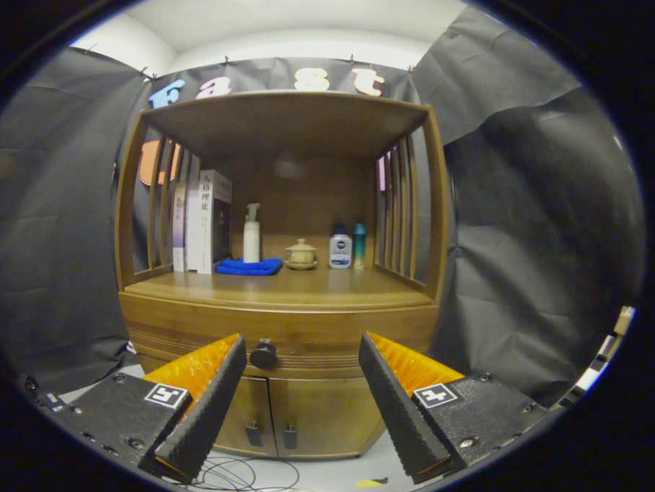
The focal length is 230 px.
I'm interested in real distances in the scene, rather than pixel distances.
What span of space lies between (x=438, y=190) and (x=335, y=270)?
36.5 centimetres

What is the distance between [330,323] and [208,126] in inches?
19.49

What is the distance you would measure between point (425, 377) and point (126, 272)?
1.457ft

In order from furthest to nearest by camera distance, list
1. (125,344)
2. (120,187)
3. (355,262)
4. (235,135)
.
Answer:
(125,344) > (355,262) > (235,135) > (120,187)

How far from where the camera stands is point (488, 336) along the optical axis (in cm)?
62.0

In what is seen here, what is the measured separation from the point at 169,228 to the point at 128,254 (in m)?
0.185

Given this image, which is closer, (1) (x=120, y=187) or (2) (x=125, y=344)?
(1) (x=120, y=187)

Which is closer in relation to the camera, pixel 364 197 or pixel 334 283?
pixel 334 283

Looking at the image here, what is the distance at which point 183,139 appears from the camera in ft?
1.380

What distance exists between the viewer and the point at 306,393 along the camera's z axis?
0.316 m

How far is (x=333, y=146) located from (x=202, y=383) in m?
0.604

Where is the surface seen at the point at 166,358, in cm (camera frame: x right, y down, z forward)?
(-28.0, 23.2, 28.6)

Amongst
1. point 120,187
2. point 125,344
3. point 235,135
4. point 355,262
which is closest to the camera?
point 120,187

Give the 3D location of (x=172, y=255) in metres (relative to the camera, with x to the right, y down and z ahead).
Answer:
(-0.370, 0.027, 0.463)

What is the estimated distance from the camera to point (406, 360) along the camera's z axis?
106 millimetres

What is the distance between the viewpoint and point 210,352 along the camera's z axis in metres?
0.110

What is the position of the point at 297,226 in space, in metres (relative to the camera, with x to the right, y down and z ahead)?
(-0.084, -0.062, 0.650)

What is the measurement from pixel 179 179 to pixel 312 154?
36.8cm

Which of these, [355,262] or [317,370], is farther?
[355,262]

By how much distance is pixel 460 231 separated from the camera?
893 millimetres

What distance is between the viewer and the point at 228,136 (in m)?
0.447

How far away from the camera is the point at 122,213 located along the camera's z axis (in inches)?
10.57

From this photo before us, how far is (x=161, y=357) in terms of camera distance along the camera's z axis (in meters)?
0.284
